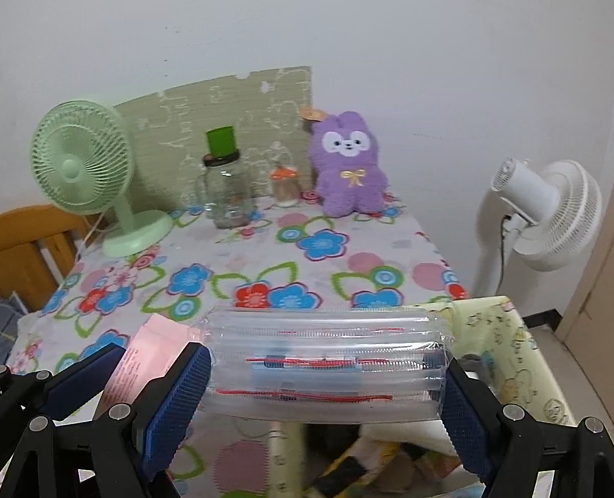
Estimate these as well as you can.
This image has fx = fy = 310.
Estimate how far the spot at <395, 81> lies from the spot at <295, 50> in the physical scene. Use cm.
22.1 centimetres.
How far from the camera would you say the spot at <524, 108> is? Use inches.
23.9 inches.
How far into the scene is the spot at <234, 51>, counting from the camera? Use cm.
53.4 centimetres.
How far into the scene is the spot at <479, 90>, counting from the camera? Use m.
0.591 metres.
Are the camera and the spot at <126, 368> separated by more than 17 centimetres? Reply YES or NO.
NO.
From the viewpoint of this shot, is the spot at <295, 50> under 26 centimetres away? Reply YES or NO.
NO.
